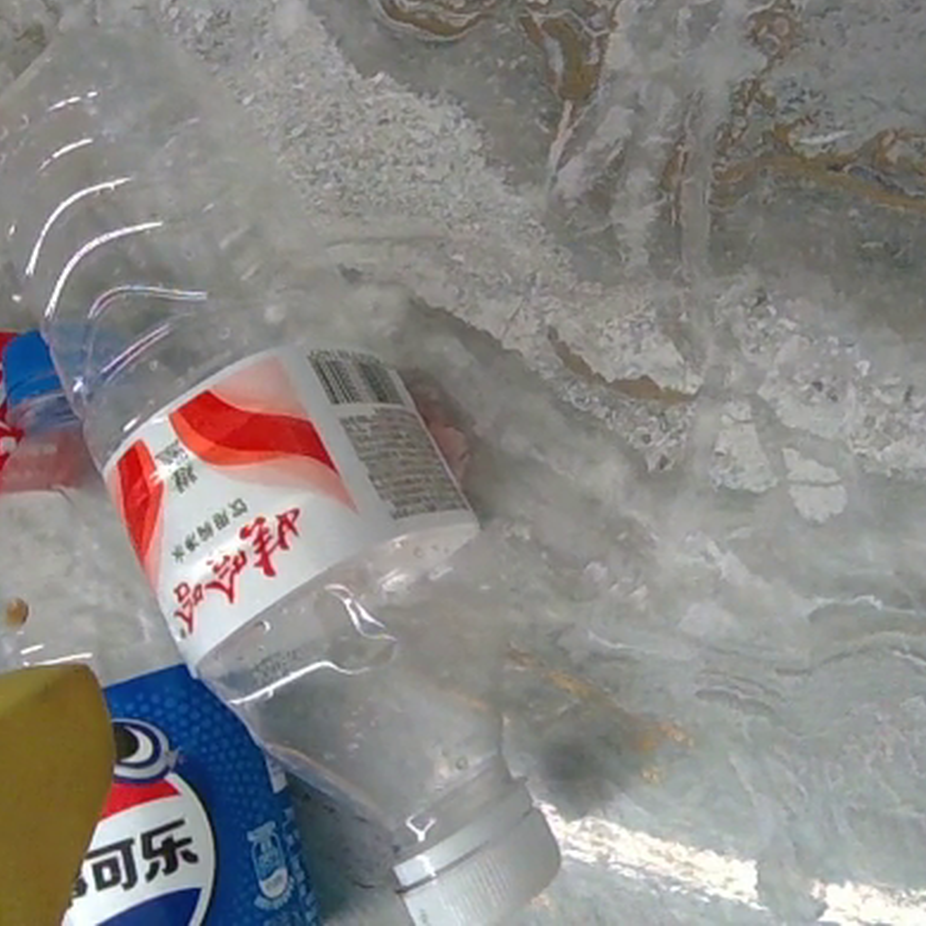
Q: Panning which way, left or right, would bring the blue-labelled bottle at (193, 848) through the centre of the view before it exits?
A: Left
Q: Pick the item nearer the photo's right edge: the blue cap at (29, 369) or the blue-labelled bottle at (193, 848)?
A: The blue-labelled bottle
